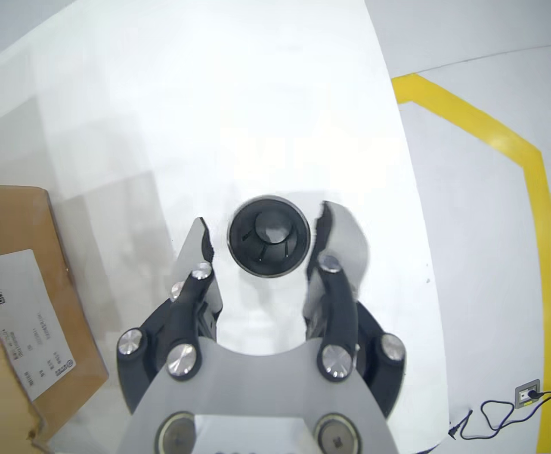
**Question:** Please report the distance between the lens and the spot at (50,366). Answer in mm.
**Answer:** Roughly 174 mm

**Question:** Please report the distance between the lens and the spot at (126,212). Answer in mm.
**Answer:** Roughly 207 mm

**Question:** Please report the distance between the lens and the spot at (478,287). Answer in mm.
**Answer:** Roughly 726 mm

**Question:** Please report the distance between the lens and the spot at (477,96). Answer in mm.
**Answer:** Roughly 670 mm

